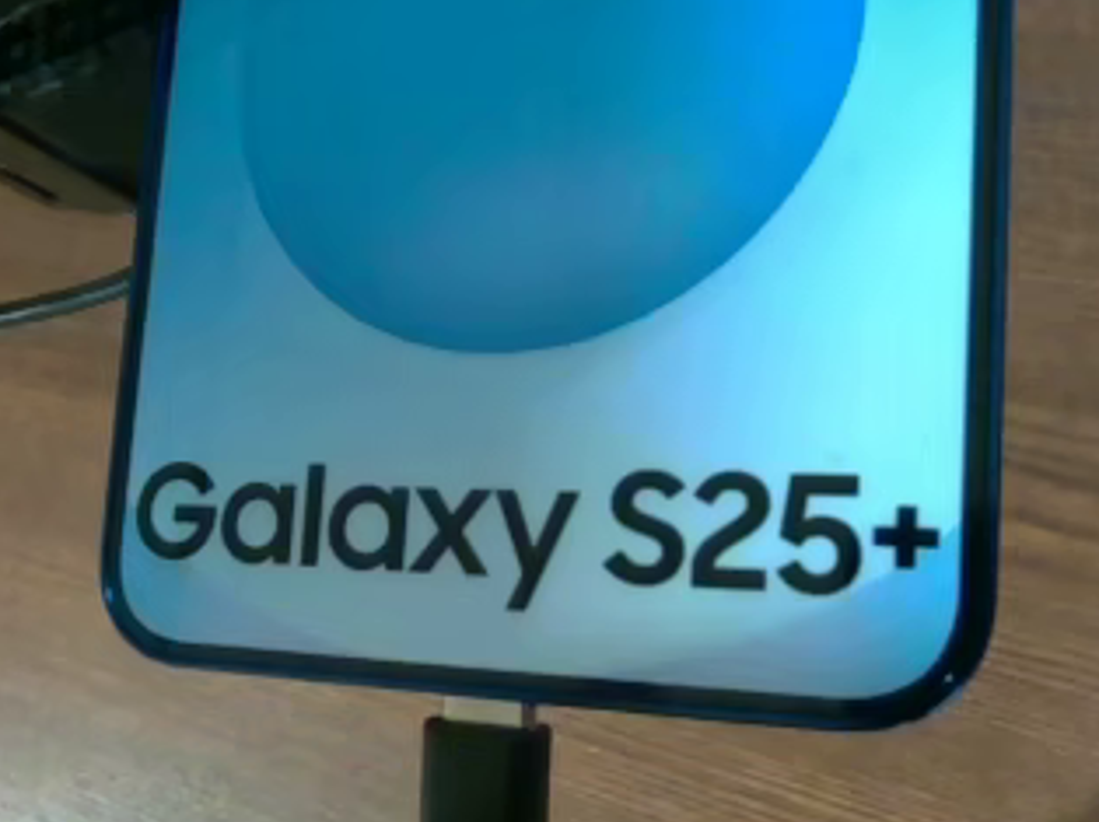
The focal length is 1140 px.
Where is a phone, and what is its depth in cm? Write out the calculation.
Location: (565, 400)
Endpoints: (138, 278), (999, 303)
Size in the image = √((999 - 138)² + (303 - 278)²) = 861 px
Physical size ≈ 7.5 cm
Distance = focal length · physical size / size in the image = 1140 · 7.5 / 861 = 9.9 cm
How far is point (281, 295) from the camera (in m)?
0.101
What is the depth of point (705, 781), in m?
0.275
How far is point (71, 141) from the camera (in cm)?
13.9
